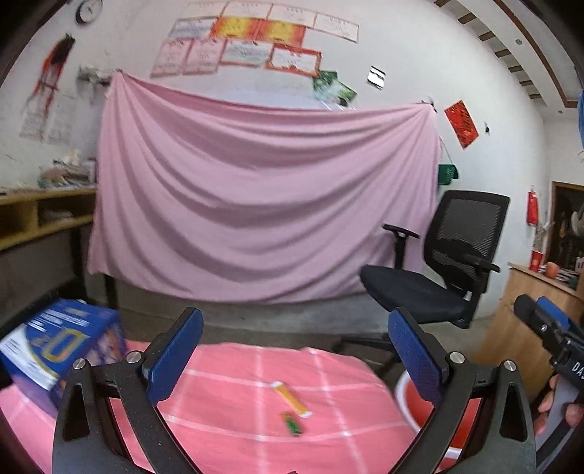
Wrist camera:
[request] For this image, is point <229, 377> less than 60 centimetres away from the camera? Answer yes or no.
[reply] Yes
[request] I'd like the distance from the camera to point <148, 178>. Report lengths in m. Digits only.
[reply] 0.819
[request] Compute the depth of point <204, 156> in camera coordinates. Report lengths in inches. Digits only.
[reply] 35.1
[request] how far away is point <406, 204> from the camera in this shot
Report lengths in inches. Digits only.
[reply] 42.7
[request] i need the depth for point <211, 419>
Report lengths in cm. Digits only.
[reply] 19.2
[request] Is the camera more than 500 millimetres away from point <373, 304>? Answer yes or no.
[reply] Yes
